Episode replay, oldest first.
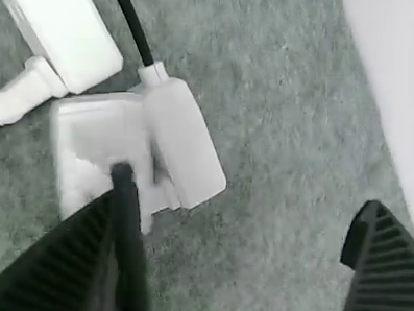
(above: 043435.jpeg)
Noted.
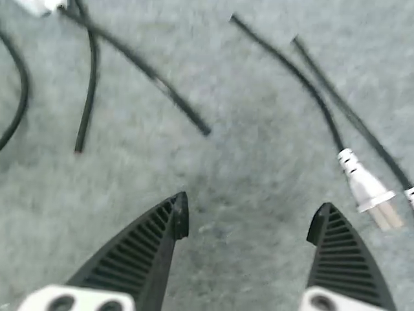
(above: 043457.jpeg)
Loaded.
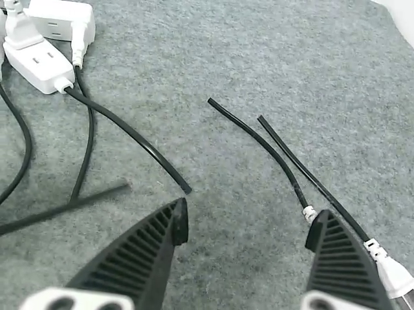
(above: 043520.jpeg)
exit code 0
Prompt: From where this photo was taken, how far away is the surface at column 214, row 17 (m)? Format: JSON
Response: {"result_m": 0.315}

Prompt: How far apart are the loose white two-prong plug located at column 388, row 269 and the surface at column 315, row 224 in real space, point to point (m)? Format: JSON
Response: {"result_m": 0.115}

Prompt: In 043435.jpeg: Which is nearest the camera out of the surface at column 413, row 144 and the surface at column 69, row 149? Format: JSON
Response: {"result": "surface at column 69, row 149"}

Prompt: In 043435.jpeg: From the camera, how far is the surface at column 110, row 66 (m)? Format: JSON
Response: {"result_m": 0.166}

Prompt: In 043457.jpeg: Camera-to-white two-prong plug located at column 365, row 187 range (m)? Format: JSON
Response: {"result_m": 0.187}

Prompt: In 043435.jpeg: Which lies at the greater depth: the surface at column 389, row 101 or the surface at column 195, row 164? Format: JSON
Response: {"result": "surface at column 389, row 101"}

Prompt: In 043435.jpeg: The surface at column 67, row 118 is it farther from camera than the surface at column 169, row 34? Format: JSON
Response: {"result": false}

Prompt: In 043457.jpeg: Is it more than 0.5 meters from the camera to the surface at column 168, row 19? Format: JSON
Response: {"result": false}

